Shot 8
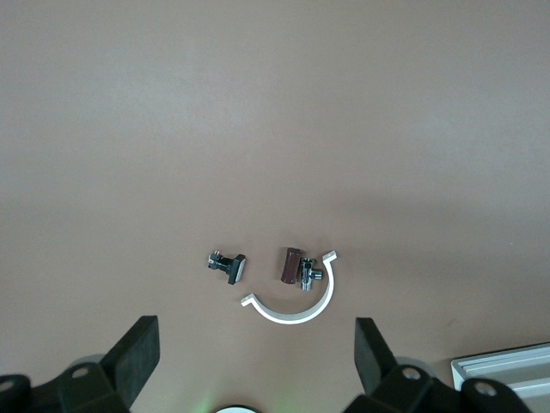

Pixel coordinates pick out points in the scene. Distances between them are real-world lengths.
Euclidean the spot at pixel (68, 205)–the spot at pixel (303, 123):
0.459 meters
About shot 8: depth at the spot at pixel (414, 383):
0.100 meters
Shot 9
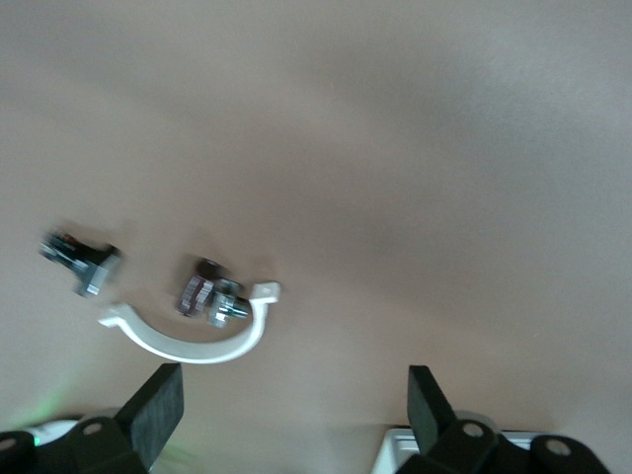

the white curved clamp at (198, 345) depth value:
0.465 meters
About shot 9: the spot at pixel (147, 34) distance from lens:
0.278 meters
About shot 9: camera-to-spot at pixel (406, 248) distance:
0.391 meters
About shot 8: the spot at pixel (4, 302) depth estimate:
0.655 meters
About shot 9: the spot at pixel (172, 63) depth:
0.290 meters
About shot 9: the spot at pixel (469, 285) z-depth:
0.420 meters
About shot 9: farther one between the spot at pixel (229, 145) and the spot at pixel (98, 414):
the spot at pixel (98, 414)
